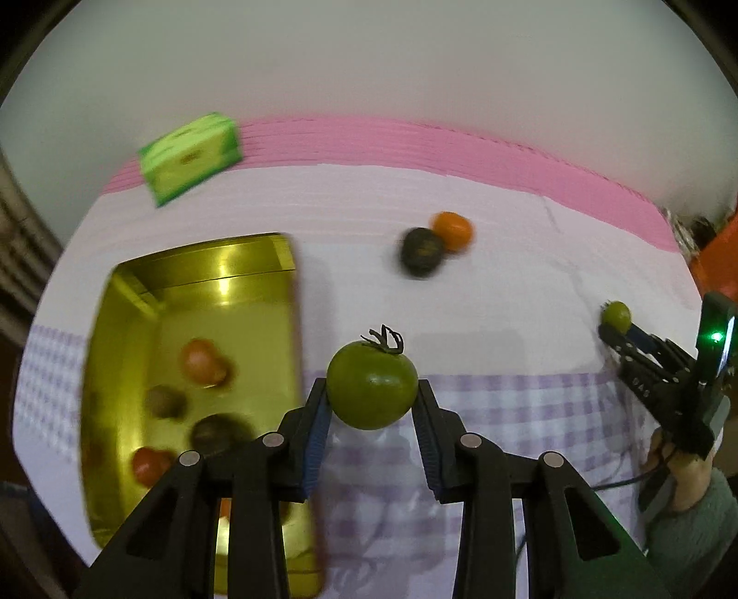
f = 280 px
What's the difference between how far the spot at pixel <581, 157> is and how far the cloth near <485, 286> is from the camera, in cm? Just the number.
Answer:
13.3
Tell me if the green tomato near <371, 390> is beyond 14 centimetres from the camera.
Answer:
no
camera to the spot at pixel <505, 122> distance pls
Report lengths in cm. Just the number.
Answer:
35.3
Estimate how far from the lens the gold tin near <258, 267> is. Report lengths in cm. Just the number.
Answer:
21.5
